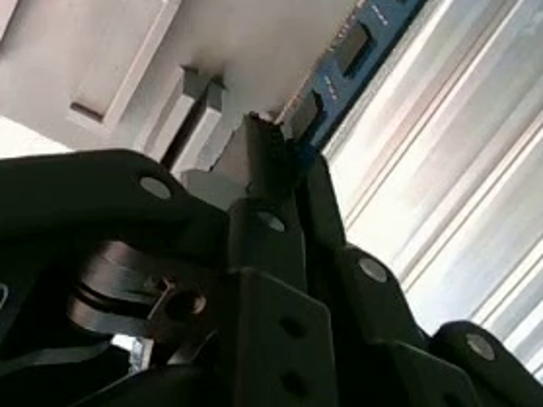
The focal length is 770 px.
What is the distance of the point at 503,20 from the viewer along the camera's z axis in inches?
10.92

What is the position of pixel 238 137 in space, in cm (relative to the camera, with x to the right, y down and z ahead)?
(-0.7, -1.4, 16.2)

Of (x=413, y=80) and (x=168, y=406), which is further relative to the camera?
(x=413, y=80)

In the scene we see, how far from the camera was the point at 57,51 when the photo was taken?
0.267 meters

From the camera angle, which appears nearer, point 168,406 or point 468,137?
point 168,406

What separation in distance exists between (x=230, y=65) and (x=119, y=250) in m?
0.175

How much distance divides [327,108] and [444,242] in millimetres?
174

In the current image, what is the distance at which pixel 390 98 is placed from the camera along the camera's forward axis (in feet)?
0.946

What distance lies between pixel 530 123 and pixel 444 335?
0.632 feet

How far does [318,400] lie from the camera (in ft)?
0.280

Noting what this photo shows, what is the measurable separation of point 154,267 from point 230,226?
15 millimetres

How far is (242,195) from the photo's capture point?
0.457 ft

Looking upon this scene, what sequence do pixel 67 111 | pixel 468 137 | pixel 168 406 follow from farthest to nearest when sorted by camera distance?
pixel 468 137 > pixel 67 111 > pixel 168 406

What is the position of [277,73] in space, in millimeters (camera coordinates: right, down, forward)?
(2, -46, 276)

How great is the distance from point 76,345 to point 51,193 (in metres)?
0.023

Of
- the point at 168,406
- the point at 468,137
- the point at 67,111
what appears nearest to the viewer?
the point at 168,406

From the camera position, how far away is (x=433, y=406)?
0.094 meters

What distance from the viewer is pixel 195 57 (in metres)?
0.272

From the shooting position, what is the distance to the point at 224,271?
0.109 m

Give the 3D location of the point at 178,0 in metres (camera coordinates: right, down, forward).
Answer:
(-0.031, -0.065, 0.250)

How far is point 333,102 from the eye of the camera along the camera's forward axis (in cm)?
15.9
